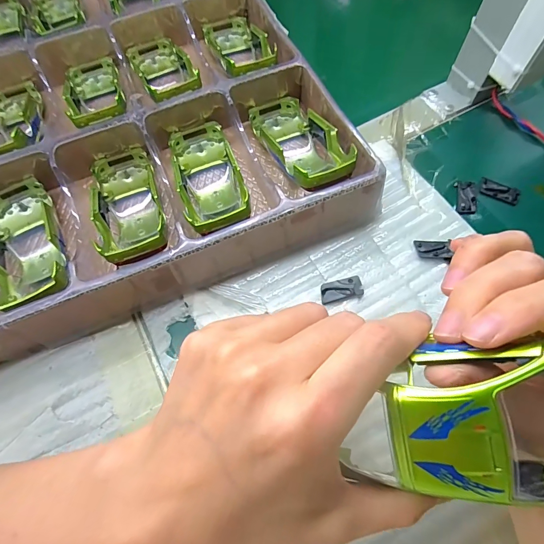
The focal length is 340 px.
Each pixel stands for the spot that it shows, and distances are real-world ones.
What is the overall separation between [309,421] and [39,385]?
249 mm

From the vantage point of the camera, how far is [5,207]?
312mm

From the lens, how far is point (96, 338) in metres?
0.27

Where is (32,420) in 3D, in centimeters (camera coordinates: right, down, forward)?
(-17.3, 10.8, 24.8)

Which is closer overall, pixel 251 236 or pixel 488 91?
pixel 251 236

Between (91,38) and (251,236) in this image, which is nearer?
(251,236)

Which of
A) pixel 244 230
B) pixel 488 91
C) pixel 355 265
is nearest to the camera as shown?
pixel 244 230

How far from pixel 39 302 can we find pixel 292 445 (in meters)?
0.22

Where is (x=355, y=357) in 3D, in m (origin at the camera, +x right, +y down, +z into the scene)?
(0.026, 0.027, 0.108)

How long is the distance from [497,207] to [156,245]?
29.2 cm

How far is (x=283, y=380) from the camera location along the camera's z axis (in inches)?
4.15

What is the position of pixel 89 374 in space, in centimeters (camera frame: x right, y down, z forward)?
(-13.9, 7.8, 26.2)

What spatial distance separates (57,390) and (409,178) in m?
0.34

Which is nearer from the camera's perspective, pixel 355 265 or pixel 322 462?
pixel 322 462

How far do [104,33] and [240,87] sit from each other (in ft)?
0.55

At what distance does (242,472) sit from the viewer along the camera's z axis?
0.334 ft

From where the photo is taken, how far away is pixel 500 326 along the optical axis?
0.351 ft

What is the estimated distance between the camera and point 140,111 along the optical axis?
0.30 meters

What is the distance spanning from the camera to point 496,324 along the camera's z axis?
0.353ft

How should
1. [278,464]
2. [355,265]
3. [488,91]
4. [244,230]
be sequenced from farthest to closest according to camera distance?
[488,91] > [355,265] > [244,230] > [278,464]

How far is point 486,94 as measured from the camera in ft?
1.14

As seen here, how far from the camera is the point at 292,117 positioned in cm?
34.7

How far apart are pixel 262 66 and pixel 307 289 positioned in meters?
0.22
